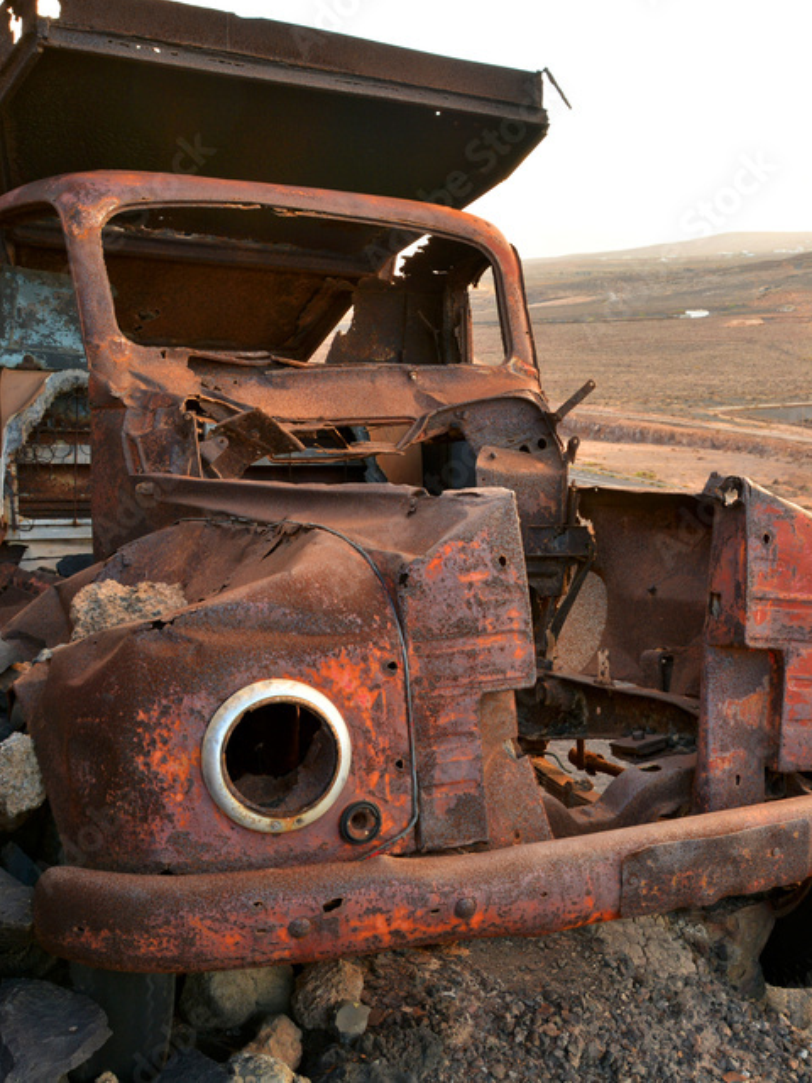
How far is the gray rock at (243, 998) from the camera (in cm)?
258.6
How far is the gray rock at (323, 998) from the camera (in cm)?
275.2
